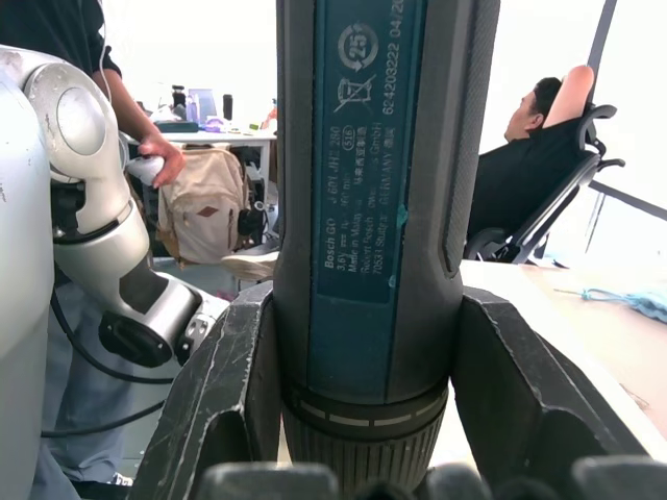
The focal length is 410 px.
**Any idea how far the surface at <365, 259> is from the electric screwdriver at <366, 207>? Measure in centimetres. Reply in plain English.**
Roughly 1cm.

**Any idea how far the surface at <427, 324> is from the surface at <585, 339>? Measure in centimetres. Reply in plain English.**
Roughly 55cm.

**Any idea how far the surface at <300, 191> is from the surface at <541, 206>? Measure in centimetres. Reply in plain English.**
Roughly 121cm.

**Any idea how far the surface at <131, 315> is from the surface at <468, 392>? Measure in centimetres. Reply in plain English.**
Roughly 31cm.

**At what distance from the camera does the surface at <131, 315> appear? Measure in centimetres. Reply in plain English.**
Around 32cm.

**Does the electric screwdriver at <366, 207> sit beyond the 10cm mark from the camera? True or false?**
false

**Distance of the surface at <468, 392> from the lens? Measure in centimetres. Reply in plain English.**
The camera is 8cm from the surface at <468, 392>.

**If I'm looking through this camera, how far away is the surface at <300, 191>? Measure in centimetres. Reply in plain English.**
I'd estimate 7cm.

